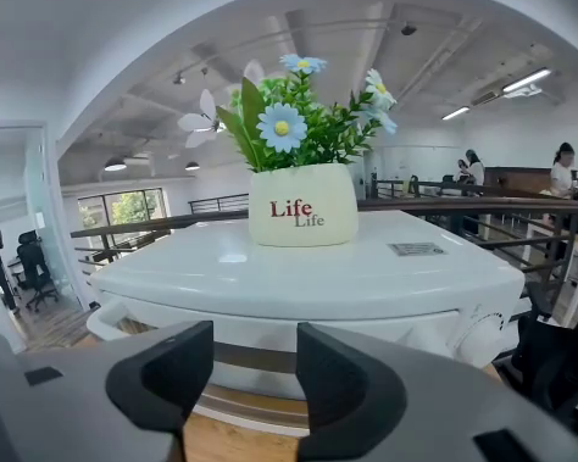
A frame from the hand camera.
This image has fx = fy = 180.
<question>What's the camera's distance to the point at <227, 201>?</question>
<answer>550.8 cm.</answer>
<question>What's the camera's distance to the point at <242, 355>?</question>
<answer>12.3 cm.</answer>
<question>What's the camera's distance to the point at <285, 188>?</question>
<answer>16.8 cm.</answer>
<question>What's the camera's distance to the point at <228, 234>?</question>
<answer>24.4 cm.</answer>
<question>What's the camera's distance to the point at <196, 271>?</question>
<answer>14.5 cm.</answer>
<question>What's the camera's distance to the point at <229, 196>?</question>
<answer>545.3 cm.</answer>
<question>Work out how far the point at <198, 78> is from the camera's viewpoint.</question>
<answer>276.9 cm.</answer>
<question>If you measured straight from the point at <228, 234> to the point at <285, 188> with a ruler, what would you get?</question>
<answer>11.9 cm.</answer>
